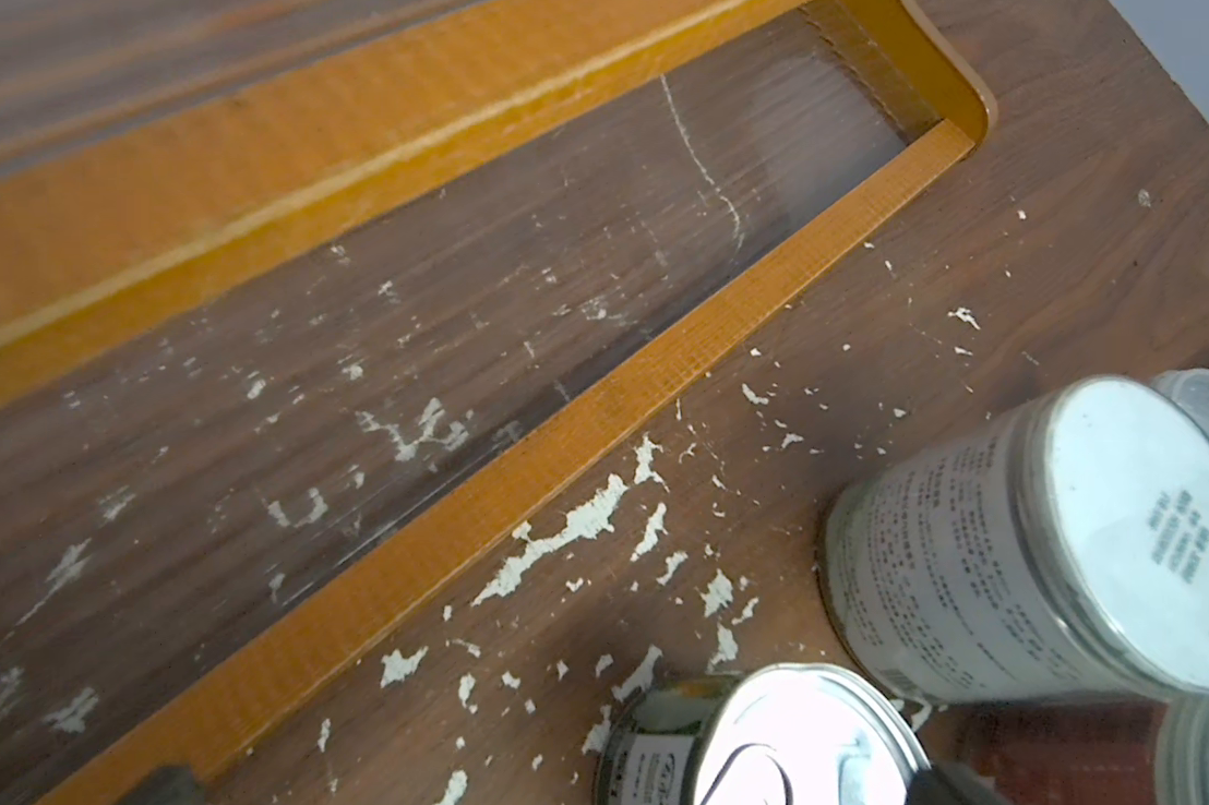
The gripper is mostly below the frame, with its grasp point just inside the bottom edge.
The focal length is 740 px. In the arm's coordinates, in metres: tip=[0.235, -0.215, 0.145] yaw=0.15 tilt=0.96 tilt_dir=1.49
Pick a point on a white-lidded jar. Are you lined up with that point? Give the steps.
White-lidded jar: at (1049, 562)
Spot straight below the gripper: (396, 785)
Offset right in the image ≈ 0.156 m
Offset up in the image ≈ 0.050 m
Image right, in the arm's axes = (cos(yaw), sin(yaw)) = (cos(0.15), sin(0.15)) = (0.989, 0.149)
Image up, in the arm's axes = (-sin(yaw), cos(yaw)) = (-0.149, 0.989)
Move = offset right × image right + offset up × image up = 0.156 × (0.989, 0.149) + 0.050 × (-0.149, 0.989) = (0.147, 0.073) m
Goal = tip + move = (0.235, -0.215) + (0.147, 0.073) = (0.382, -0.142) m
Distance to move = √(0.147² + 0.073²) = 0.164 m
Lined up (within 0.02 m)? 0.164 ≥ 0.02, so no
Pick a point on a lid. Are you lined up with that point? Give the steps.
Lid: at (1208, 393)
Spot straight below the gripper: (396, 785)
Offset right in the image ≈ 0.306 m
Offset up in the image ≈ 0.132 m
Image right, in the arm's axes = (cos(yaw), sin(yaw)) = (cos(0.15), sin(0.15)) = (0.989, 0.149)
Image up, in the arm's axes = (-sin(yaw), cos(yaw)) = (-0.149, 0.989)
Move = offset right × image right + offset up × image up = 0.306 × (0.989, 0.149) + 0.132 × (-0.149, 0.989) = (0.283, 0.176) m
Goal = tip + move = (0.235, -0.215) + (0.283, 0.176) = (0.518, -0.039) m
Distance to move = √(0.283² + 0.176²) = 0.333 m
Lined up (within 0.02 m)? 0.333 ≥ 0.02, so no
